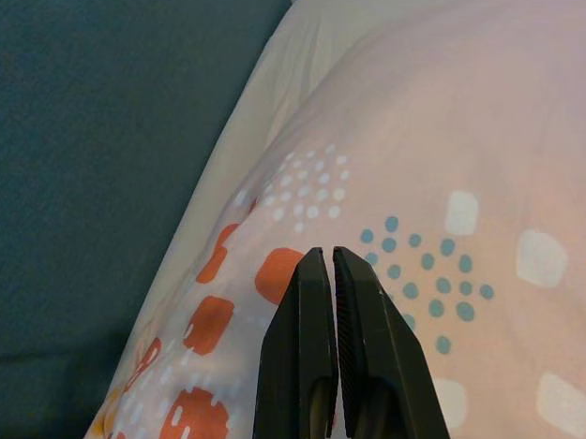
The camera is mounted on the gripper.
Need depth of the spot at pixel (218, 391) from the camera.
15.3 centimeters.
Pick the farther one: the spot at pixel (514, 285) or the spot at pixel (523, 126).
The spot at pixel (523, 126).
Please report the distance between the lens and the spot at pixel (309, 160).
19.5 centimeters.
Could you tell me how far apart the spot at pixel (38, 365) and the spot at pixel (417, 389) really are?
37.0 centimeters.
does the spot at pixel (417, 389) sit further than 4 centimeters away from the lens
Yes.
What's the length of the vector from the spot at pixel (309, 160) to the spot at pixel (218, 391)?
11.4 centimeters.
